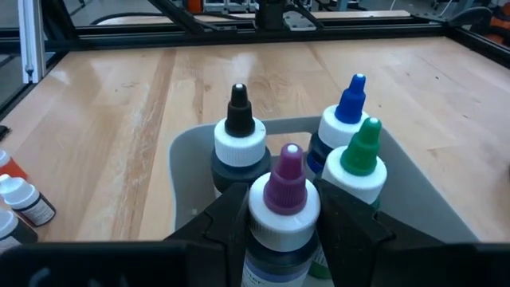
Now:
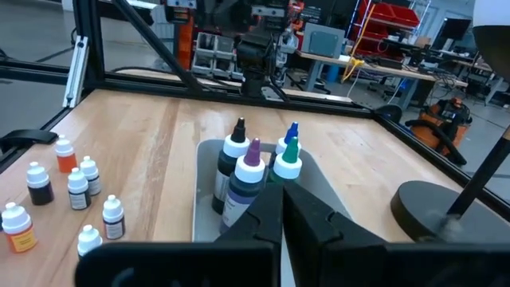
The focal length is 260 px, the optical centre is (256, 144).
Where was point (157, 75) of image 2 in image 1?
[147, 20]
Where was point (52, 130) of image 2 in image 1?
[3, 121]
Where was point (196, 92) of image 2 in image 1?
[196, 36]
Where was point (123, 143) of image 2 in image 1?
[97, 127]
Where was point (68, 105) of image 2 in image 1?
[31, 80]
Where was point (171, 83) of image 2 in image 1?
[163, 28]
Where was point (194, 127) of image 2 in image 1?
[196, 86]
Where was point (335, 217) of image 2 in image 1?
on the gripper
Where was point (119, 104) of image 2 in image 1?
[98, 67]
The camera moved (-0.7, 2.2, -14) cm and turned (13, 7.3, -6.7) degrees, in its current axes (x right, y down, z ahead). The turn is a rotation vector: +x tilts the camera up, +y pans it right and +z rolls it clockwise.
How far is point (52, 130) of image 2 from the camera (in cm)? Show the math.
Same point in image 1: (3, 121)
Lens distortion: small
Without the rotation = (3, 121) rotated by (-13, -7.3, 6.7) degrees = (-67, 145)
Disparity in x = -67 - 52 = -119 px
Pixels from centre = -67 - 256 = -323 px
Depth = (focal length * move right - pixels from centre * move ahead) / disparity = (260 * (-0.7) - (-323) * (-14)) / (-119) = (-182 - 4522) / (-119) = -4704 / (-119) = 39.5 cm
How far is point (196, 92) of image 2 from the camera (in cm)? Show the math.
Same point in image 1: (196, 36)
Lens distortion: small
Without the rotation = (196, 36) rotated by (-13, -7.3, 6.7) degrees = (175, 90)
Disparity in x = 175 - 196 = -21 px
Pixels from centre = 175 - 256 = -81 px
Depth = (focal length * move right - pixels from centre * move ahead) / disparity = (260 * (-0.7) - (-81) * (-14)) / (-21) = (-182 - 1134) / (-21) = -1316 / (-21) = 62.7 cm
